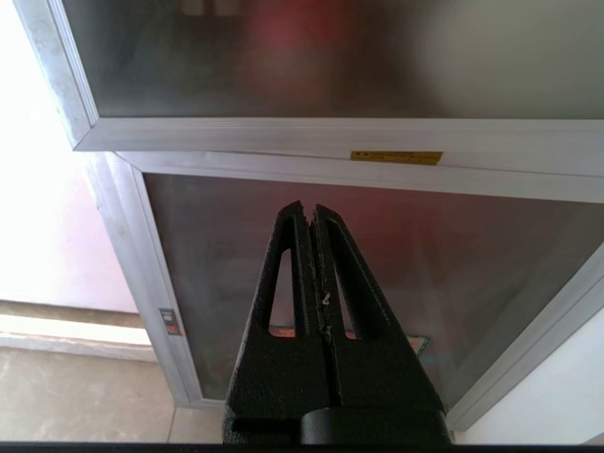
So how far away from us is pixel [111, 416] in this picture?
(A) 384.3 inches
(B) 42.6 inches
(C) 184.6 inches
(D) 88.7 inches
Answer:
B
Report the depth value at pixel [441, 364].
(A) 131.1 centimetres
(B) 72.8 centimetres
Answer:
B
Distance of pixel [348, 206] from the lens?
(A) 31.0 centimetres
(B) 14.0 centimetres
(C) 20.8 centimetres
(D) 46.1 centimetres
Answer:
D
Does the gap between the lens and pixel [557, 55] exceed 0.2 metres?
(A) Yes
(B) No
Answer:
A
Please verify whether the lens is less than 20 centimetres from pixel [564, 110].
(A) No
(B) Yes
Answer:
A
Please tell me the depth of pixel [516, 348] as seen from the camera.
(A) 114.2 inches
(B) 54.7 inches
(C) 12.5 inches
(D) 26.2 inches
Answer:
D
